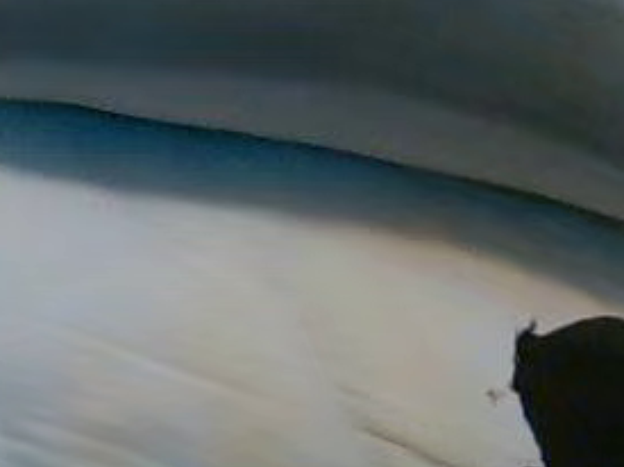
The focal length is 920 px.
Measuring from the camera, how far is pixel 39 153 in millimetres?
332

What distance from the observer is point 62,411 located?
291 millimetres

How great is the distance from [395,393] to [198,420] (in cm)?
6.5

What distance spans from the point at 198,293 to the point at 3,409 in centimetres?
7.6

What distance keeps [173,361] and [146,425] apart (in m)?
0.022

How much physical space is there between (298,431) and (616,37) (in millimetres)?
148

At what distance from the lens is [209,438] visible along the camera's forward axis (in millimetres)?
294

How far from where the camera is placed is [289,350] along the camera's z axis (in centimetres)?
30.8

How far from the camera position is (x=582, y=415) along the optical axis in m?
0.098

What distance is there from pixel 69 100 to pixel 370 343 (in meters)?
0.132

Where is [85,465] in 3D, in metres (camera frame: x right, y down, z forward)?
(-0.073, 0.076, 0.289)

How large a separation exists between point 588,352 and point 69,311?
230 mm

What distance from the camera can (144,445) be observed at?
291 mm

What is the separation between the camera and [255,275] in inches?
12.54

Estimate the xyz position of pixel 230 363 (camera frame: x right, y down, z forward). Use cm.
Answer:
(-2.7, 4.3, 30.2)

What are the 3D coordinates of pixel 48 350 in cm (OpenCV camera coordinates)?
(-8.7, 3.9, 29.6)

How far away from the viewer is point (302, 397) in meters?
0.303

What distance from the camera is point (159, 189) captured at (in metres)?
0.329
